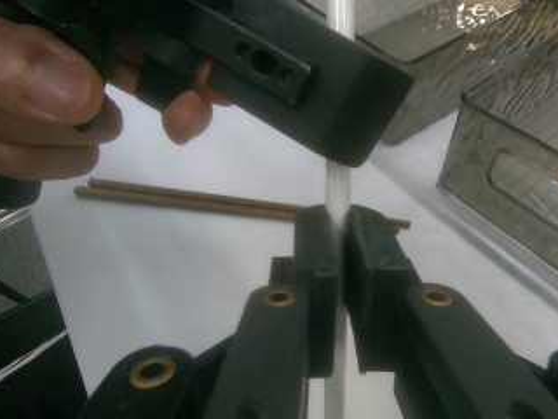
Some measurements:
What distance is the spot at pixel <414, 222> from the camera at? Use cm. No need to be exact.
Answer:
26 cm
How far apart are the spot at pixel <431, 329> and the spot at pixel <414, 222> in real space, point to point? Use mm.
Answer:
212 mm
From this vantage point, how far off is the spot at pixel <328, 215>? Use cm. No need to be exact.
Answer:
8 cm
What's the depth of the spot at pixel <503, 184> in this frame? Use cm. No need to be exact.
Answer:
22 cm
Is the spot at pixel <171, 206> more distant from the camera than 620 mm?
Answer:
no
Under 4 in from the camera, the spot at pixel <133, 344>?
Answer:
no
